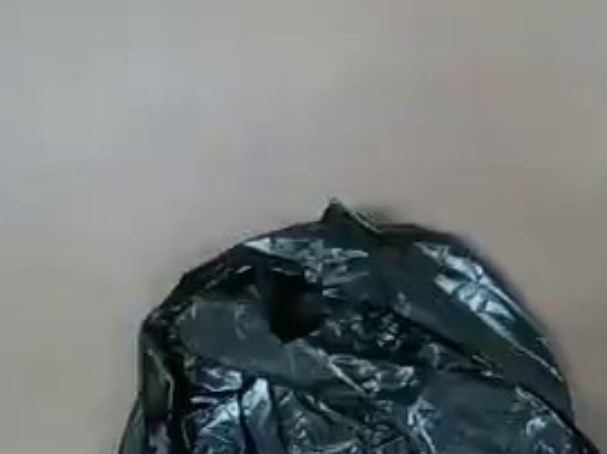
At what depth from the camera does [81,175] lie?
63.4 centimetres

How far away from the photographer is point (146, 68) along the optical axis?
621mm

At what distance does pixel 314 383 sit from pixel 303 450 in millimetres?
116

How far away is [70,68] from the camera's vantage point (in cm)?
62.7

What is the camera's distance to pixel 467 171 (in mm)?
601

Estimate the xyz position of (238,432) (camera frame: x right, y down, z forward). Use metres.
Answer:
(-0.046, 0.149, 0.631)

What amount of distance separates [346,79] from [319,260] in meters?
0.133

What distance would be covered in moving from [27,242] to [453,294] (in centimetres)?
29.9

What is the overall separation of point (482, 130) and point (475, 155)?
0.017 m

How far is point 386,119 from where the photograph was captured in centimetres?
60.4

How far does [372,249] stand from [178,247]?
15.3 centimetres

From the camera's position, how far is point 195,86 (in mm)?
618

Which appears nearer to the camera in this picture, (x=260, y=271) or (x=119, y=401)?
(x=260, y=271)

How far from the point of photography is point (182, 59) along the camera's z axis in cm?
61.7

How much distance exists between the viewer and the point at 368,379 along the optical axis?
1.717 ft

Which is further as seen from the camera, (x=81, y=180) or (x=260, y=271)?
(x=81, y=180)

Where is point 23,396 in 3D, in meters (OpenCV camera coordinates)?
(-0.198, 0.124, 0.656)

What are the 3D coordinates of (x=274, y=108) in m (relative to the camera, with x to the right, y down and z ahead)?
(-0.017, -0.079, 0.613)

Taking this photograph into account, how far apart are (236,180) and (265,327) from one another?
4.64 inches

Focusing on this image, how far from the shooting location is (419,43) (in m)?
0.597
